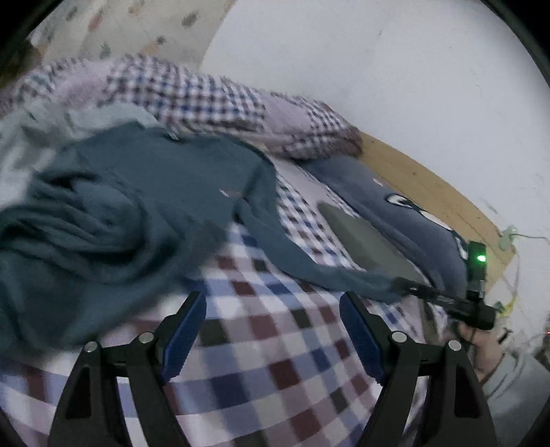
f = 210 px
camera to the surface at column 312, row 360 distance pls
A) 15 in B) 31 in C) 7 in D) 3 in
C) 7 in

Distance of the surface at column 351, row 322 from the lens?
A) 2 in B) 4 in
B) 4 in

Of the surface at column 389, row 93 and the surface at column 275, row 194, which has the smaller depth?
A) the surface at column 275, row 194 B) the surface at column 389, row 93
A) the surface at column 275, row 194

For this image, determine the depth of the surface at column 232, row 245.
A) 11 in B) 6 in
A) 11 in

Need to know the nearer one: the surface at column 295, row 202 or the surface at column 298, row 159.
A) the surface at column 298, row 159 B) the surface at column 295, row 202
B) the surface at column 295, row 202

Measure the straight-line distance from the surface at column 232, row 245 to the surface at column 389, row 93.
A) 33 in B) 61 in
B) 61 in

